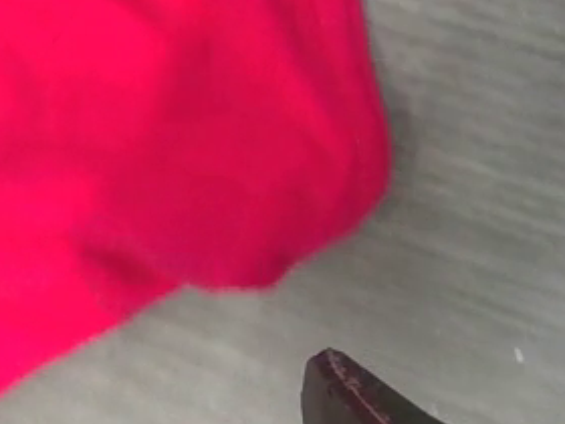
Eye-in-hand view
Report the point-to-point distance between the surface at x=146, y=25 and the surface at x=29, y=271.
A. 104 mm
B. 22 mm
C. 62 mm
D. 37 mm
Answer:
C
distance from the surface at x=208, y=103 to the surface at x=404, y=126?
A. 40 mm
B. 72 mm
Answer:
A
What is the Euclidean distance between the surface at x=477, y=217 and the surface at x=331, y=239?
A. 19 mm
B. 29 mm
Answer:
B
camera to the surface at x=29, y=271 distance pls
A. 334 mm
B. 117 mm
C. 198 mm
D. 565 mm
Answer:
C
